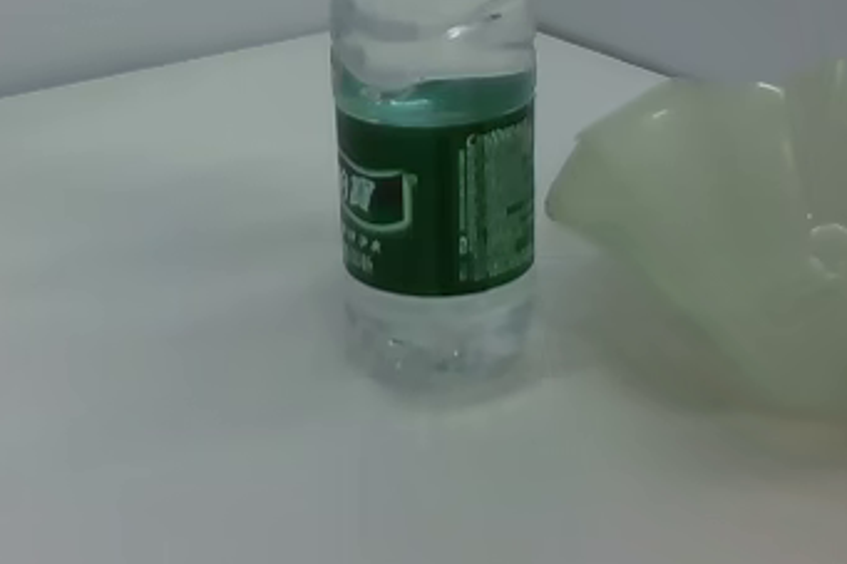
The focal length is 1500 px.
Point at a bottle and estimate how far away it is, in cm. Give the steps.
Pixel: (433, 26)
Opposite edges: (334, 78), (535, 78)
Span in pixels = 535 − 334 = 201 px
Real span ≈ 5.9 cm
Depth = focal length × real span / span in pixels = 1500 × 5.9 / 201 = 44.0 cm
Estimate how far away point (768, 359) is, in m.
0.412
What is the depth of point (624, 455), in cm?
41.8
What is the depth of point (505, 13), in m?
0.425
